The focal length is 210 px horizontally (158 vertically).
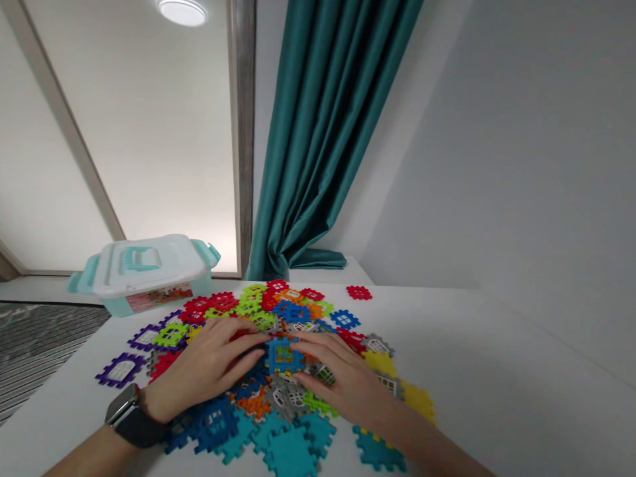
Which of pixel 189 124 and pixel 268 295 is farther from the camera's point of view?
pixel 189 124

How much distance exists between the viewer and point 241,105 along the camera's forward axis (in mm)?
747

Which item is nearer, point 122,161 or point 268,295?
point 268,295

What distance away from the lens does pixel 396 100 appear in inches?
37.15

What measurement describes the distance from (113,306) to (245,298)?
0.260m

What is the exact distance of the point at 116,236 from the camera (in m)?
1.066

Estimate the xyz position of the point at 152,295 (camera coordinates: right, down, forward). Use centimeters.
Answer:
(-33.6, 15.7, 36.1)

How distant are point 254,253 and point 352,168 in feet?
2.218

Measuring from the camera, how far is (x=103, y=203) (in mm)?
937

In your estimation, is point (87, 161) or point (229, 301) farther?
point (87, 161)

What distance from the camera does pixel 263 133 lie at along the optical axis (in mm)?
855

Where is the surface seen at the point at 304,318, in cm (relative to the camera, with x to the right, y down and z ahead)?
(-2.9, 20.6, 40.6)

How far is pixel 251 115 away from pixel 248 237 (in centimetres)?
73.8

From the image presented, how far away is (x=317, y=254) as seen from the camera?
1.218 m

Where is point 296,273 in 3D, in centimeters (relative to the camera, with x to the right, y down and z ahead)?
(-11.1, 22.5, 100.8)

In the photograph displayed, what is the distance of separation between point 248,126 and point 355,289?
0.888 meters

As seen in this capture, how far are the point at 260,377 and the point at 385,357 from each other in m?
0.217

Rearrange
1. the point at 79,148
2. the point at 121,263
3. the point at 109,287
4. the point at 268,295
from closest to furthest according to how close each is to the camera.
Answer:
the point at 109,287 → the point at 121,263 → the point at 268,295 → the point at 79,148

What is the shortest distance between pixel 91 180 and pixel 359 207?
1.413 metres

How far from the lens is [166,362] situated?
0.277 meters

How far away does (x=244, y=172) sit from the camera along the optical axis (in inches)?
35.58

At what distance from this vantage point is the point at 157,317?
36.2cm

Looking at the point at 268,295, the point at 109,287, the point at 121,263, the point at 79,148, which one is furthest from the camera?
the point at 79,148
